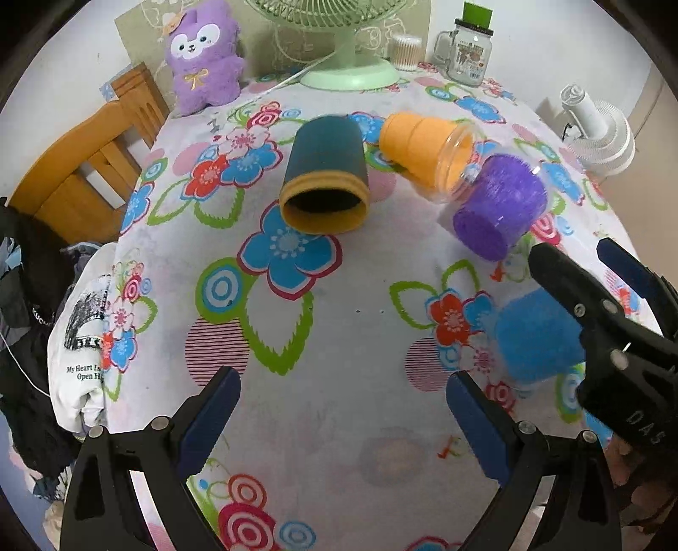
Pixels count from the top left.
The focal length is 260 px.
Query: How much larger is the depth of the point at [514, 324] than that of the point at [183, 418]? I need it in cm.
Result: 7.2 centimetres.
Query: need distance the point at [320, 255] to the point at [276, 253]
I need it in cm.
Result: 3.6 centimetres.
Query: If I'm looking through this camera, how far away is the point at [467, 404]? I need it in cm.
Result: 8.8 centimetres.
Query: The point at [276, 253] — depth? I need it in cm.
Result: 20.4 centimetres.
